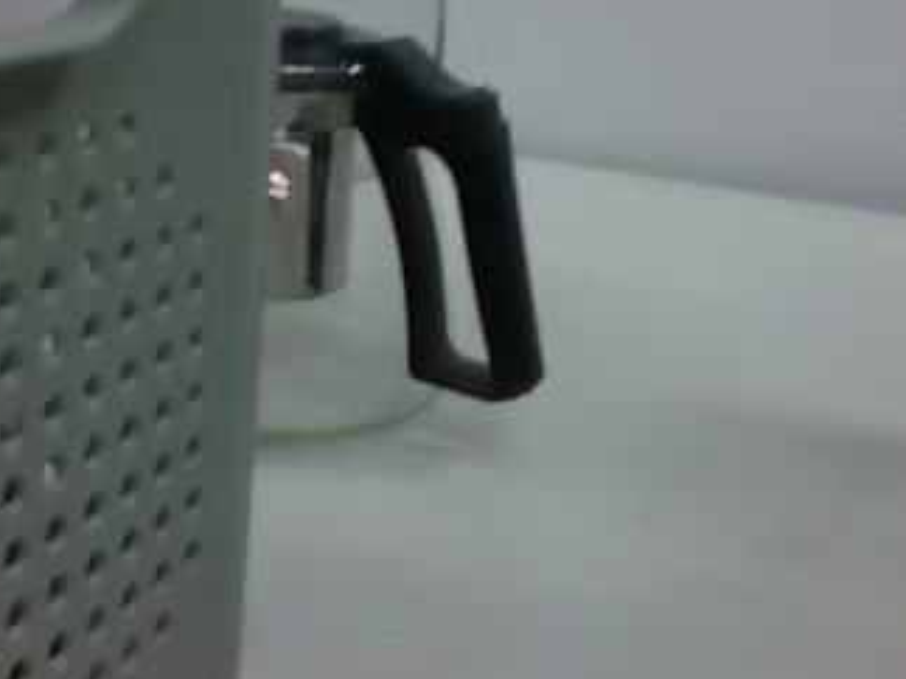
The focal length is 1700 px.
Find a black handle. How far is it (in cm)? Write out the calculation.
Position in the image: (410, 105)
Edges: (415, 43), (491, 400)
Size in pixels = sqrt((491 - 415)^2 + (400 - 43)^2) = 365 px
True size ≈ 10.6 cm
Depth = focal length * true size / size in pixels = 1700 * 10.6 / 365 = 49.4 cm
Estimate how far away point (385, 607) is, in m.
0.419
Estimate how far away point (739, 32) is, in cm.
84.7
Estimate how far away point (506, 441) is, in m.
0.526
